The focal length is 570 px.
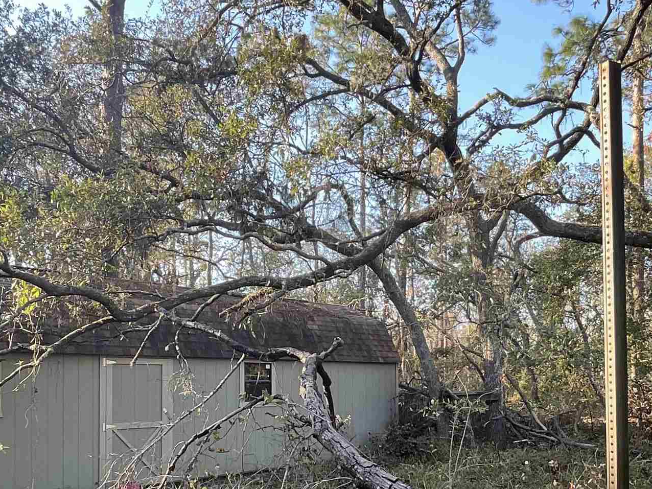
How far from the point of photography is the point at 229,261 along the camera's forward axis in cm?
1472

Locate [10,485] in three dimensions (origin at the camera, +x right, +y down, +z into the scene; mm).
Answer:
(-4382, 3423, 7625)

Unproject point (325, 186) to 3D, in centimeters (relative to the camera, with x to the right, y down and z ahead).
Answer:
(3, -69, 850)

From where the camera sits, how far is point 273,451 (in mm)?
10483

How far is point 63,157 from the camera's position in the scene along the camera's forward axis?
10842mm

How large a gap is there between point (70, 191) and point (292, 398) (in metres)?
6.04

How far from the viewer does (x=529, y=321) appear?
29.8 feet

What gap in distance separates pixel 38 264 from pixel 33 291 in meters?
0.35

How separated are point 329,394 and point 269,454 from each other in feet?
16.7

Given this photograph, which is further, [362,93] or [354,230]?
[354,230]

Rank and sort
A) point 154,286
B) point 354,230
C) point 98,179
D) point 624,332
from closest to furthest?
point 624,332 < point 98,179 < point 154,286 < point 354,230

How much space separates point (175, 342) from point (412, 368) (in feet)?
31.5

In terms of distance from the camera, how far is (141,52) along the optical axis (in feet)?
34.0

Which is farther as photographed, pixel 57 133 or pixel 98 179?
pixel 57 133

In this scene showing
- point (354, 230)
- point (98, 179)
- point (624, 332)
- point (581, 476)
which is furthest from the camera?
point (354, 230)

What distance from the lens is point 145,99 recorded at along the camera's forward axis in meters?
8.88

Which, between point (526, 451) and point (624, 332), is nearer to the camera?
point (624, 332)

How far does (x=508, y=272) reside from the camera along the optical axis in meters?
9.53

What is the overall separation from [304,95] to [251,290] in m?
5.09

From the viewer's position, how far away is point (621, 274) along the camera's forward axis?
2157 millimetres

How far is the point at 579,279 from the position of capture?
849cm

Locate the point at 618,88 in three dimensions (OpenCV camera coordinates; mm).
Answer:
(1175, -581, 2402)

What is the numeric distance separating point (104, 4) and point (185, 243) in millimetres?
6663
